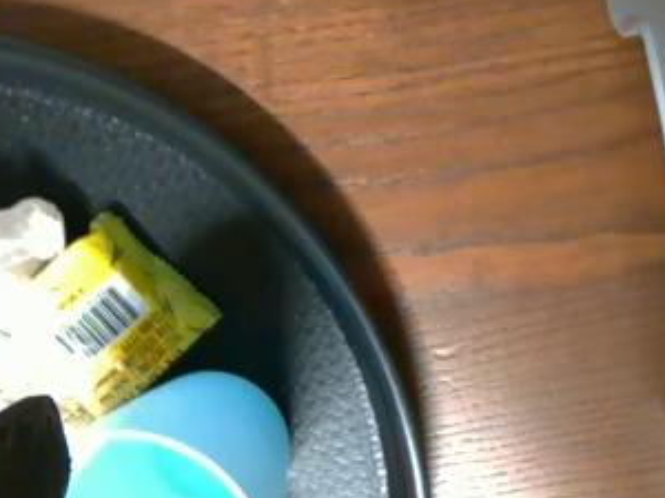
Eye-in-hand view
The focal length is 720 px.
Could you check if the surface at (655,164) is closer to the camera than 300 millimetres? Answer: Yes.
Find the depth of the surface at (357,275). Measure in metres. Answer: 0.272 metres.
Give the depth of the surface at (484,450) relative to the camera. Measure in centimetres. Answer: 27.6 centimetres.
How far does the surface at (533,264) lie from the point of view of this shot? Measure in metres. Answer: 0.263 metres.
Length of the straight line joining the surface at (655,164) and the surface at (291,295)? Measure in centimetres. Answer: 14.3 centimetres.
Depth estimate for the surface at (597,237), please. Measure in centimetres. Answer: 25.9 centimetres.
